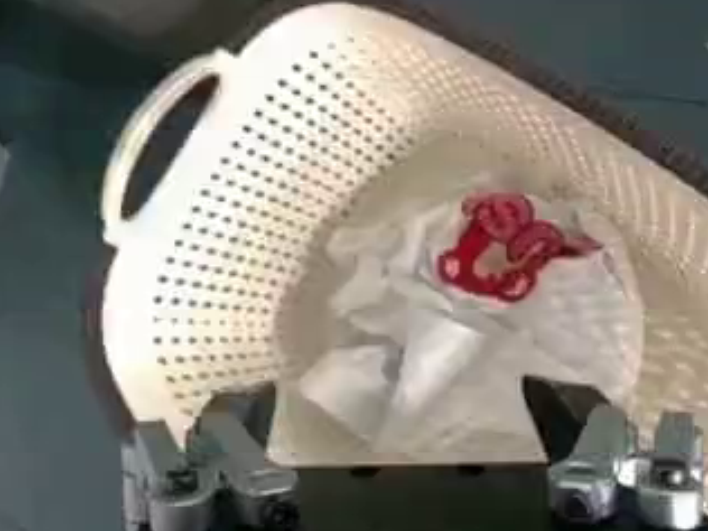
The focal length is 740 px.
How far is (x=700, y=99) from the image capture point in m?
0.56

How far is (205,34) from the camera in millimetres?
583

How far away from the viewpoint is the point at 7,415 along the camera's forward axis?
0.91 m

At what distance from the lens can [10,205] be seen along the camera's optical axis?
0.95 metres

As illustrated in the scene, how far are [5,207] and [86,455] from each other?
339mm

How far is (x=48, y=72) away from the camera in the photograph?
95.1cm

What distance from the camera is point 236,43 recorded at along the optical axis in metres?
0.46

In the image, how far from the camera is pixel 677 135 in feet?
1.86

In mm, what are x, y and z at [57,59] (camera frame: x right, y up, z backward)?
(-377, 262, -936)

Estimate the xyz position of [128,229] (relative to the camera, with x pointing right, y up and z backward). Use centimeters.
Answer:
(-14.5, 2.4, -48.3)

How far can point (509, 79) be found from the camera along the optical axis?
38.4 centimetres

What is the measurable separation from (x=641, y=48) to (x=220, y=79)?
34.5cm

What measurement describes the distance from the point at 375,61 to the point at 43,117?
1.994ft
